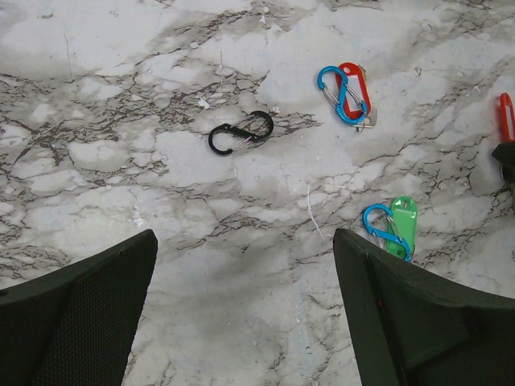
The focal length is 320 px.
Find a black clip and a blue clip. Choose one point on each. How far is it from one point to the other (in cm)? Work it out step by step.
Black clip: pixel (251, 138), depth ≈ 23.4 cm
Blue clip: pixel (339, 104), depth ≈ 24.7 cm
Offset across the image ≈ 7.5 cm
Depth offset = 24.7 − 23.4 = 1.3 cm
Distance = √(offset across the image² + depth offset²) = √(7.5² + 1.3²) = 7.6 cm
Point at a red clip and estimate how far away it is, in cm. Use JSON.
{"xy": [355, 74], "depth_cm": 25.6}
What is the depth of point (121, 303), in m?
0.109
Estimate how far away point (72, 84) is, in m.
0.224
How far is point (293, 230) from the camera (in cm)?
23.7
